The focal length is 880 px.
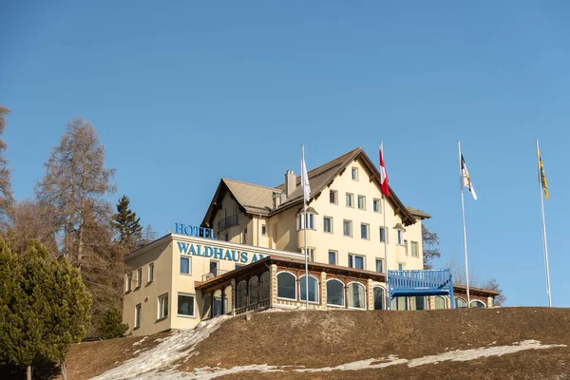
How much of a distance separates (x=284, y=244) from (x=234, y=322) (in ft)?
62.3

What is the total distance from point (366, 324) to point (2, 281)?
66.4ft

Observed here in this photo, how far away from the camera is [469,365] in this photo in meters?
37.3

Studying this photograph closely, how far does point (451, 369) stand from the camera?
37.1 meters

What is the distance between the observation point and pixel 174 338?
5281cm

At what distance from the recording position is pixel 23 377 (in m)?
50.7

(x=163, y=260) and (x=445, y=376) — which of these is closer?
(x=445, y=376)

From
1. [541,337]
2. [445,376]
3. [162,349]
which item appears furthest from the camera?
[162,349]

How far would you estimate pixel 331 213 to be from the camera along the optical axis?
68.1 meters

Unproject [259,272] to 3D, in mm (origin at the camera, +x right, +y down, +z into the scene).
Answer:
(-1622, 5295, 56469)

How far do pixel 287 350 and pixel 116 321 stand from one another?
816 inches

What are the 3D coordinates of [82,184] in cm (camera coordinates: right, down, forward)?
(-1513, -39, 6538)

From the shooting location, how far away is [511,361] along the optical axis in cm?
3681

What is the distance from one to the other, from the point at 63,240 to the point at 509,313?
3282cm

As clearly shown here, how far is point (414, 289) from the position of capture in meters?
55.7

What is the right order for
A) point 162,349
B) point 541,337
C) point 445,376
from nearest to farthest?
point 445,376 < point 541,337 < point 162,349

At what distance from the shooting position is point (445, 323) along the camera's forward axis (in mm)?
46781

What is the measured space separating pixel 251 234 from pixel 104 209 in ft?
37.9

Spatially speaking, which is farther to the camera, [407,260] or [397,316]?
[407,260]

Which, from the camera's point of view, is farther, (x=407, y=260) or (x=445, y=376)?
(x=407, y=260)

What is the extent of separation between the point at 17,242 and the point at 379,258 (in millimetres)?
27787

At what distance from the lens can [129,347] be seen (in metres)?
53.2

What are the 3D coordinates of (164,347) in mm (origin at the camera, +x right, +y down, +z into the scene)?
(-7028, 9195, 51250)
